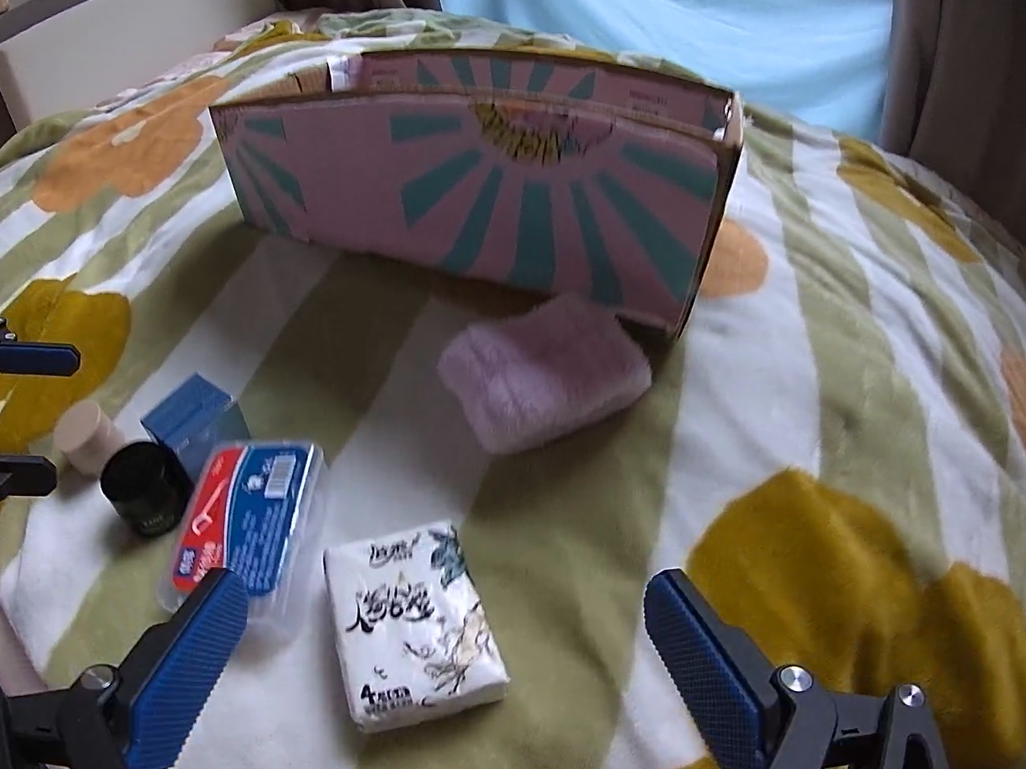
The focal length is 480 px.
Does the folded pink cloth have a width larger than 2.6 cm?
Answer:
yes
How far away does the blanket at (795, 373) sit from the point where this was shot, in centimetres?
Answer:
18.4 cm
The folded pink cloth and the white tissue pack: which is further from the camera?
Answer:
the folded pink cloth
